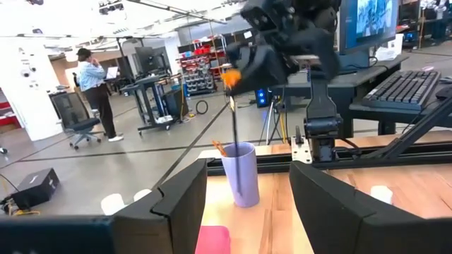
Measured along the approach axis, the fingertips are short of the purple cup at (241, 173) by 0.319 m.
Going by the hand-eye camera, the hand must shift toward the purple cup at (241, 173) down.
